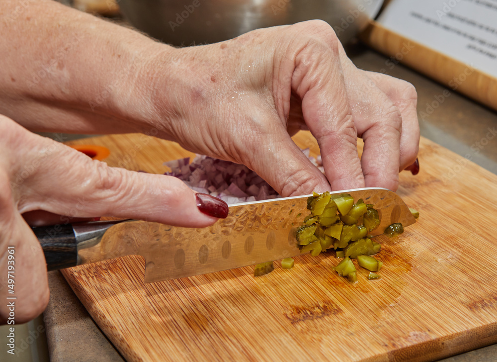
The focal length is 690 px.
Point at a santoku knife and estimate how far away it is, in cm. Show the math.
Pixel: (203, 244)
Endpoints: (44, 253), (411, 215)
Size in pixels = √((411 − 44)² + (253 − 215)²) = 369 px
Real size ≈ 20.5 cm
Depth = focal length × real size ÷ size in pixels = 690 × 20.5 ÷ 369 = 38.3 cm
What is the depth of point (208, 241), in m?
0.385
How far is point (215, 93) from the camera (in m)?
0.427
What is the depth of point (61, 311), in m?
0.393
